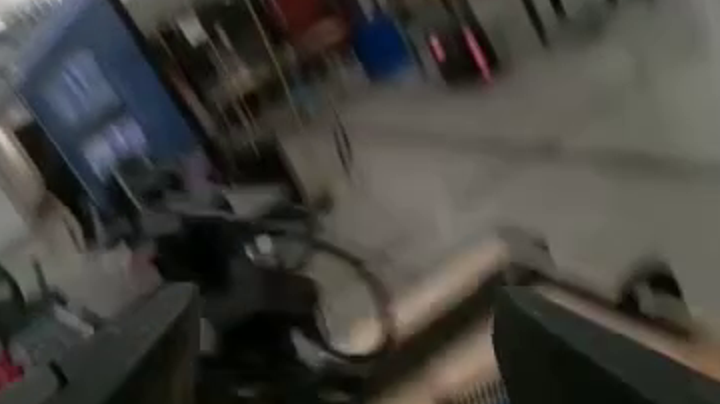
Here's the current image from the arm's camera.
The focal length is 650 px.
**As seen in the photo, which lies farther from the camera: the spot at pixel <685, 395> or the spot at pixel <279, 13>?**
the spot at pixel <279, 13>

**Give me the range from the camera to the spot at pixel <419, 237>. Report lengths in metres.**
around 3.19 m

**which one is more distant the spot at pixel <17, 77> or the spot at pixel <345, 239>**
the spot at pixel <345, 239>

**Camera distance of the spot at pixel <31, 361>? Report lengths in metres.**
around 1.31 m

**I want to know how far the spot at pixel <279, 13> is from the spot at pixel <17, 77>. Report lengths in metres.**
around 3.90 m

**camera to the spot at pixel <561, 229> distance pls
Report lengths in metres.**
around 2.69 m

